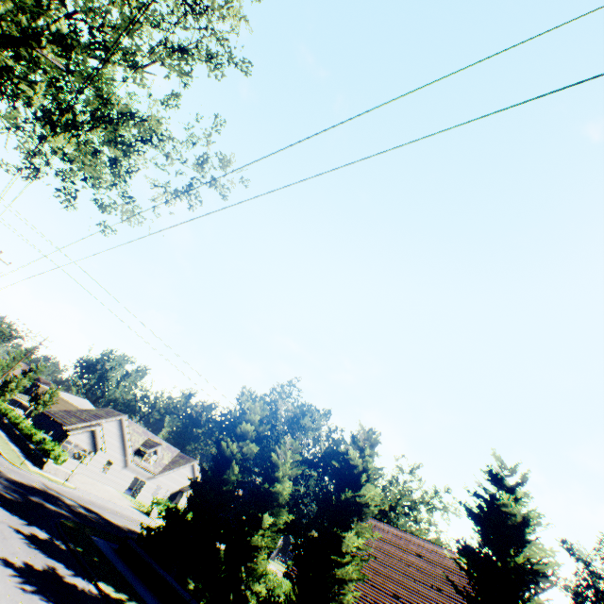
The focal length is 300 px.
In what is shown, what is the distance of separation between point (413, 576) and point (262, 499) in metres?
8.68

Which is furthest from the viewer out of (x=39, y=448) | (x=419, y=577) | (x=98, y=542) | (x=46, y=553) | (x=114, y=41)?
(x=39, y=448)

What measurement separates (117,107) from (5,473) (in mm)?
24397

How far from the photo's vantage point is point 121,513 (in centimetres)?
2755

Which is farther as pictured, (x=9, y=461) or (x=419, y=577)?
(x=9, y=461)

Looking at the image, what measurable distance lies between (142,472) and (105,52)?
48.7 meters

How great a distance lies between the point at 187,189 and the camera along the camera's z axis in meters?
18.2

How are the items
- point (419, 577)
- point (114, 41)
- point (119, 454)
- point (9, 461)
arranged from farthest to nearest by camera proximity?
1. point (119, 454)
2. point (9, 461)
3. point (419, 577)
4. point (114, 41)

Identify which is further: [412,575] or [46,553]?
[412,575]

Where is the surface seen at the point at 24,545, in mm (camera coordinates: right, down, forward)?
(-11410, 9977, 12398)

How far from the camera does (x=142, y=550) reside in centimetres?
1659

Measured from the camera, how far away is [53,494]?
2162cm

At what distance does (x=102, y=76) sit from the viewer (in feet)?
37.3

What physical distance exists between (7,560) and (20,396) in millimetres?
73269

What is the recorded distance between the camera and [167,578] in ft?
48.5

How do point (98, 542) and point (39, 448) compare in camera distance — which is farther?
point (39, 448)

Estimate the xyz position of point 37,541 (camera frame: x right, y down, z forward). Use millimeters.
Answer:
(-11738, 10608, 13391)

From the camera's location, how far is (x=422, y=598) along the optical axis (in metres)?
14.3

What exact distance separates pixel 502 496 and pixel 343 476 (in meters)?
6.83

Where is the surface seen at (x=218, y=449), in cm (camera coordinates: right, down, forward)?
(-553, 978, 2000)

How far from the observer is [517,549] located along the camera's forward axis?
11.0 m

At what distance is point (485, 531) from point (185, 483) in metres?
49.2

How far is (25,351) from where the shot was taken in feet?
254
